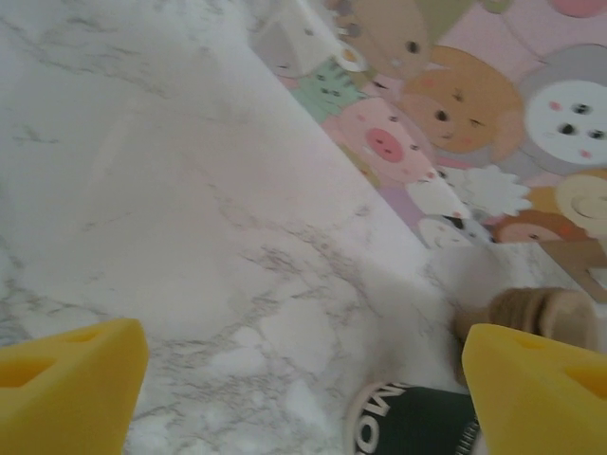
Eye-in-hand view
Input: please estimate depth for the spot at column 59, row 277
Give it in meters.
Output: 0.161
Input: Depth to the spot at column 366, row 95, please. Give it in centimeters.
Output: 21.3
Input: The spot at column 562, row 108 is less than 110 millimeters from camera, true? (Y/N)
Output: N
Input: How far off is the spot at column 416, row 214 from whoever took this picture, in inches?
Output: 11.0
